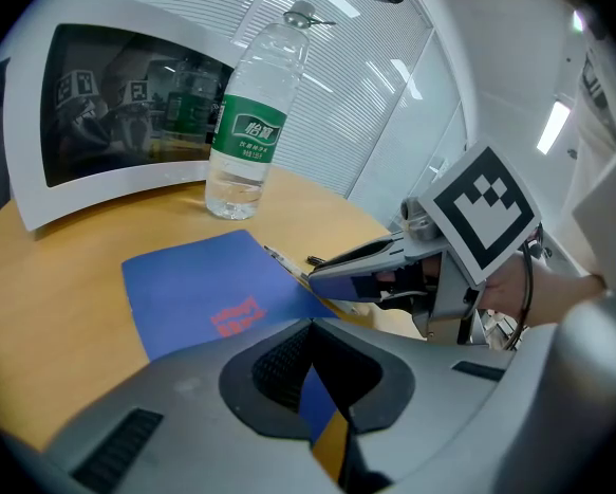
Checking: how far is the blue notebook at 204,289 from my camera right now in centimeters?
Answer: 12.7 cm
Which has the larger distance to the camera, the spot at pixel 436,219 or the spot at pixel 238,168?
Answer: The spot at pixel 238,168
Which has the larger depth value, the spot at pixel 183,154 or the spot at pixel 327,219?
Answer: The spot at pixel 327,219
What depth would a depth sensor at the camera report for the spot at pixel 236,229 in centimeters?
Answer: 21.2 cm
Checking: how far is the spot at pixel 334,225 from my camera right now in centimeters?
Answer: 36.0 cm
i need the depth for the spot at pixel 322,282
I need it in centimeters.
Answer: 15.1 cm
